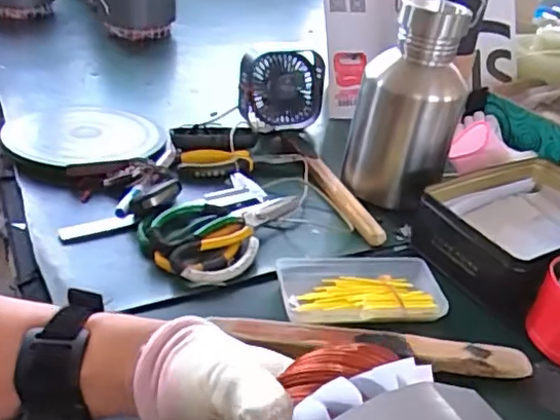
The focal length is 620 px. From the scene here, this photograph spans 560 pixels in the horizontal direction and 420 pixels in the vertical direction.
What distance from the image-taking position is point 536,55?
994mm

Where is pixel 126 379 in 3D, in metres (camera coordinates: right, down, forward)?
(-0.082, 0.091, 0.343)

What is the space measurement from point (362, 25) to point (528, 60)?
289 millimetres

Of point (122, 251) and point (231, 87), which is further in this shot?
point (231, 87)

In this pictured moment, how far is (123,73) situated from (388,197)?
1.772 feet

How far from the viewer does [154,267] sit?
619 millimetres

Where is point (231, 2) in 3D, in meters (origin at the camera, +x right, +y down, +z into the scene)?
(-0.119, -0.514, 1.516)

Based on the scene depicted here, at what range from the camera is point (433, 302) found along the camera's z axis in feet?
1.931

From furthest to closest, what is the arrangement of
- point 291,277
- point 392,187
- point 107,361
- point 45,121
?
1. point 45,121
2. point 392,187
3. point 291,277
4. point 107,361

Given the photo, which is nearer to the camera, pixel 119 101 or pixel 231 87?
pixel 119 101

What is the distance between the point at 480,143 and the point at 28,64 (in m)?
0.773

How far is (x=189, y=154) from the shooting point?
76.6 centimetres

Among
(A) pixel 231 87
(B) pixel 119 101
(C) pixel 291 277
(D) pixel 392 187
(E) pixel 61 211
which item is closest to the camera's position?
(C) pixel 291 277

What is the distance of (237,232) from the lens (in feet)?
2.109

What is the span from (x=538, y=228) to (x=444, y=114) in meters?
0.167

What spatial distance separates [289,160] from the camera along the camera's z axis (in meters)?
0.788

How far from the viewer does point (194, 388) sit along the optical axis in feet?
0.999

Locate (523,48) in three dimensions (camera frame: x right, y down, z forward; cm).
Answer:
(40.5, -26.8, 101.0)

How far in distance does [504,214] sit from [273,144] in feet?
1.071

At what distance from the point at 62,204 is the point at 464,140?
19.77 inches

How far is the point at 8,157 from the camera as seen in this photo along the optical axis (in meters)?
0.740

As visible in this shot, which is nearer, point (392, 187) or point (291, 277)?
point (291, 277)

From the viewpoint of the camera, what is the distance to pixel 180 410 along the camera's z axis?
0.321 meters
